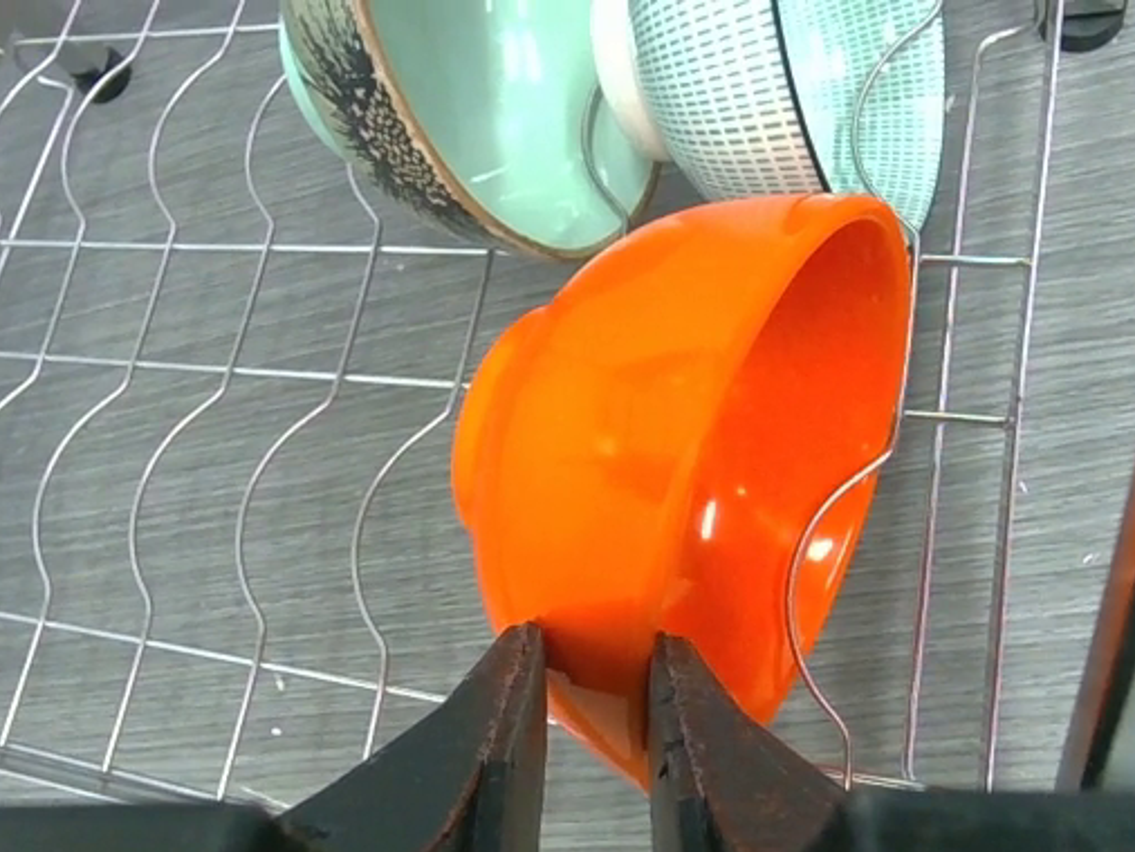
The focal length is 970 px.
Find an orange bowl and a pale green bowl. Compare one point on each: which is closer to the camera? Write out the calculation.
Orange bowl: pixel (683, 397), depth ≈ 13.3 cm
Pale green bowl: pixel (438, 84), depth ≈ 25.0 cm
Compare the depths: 13.3 < 25.0
Answer: orange bowl
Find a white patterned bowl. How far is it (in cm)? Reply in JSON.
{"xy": [730, 77], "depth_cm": 18.1}
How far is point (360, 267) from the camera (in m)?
0.34
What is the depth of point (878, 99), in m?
0.24
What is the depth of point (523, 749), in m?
0.11
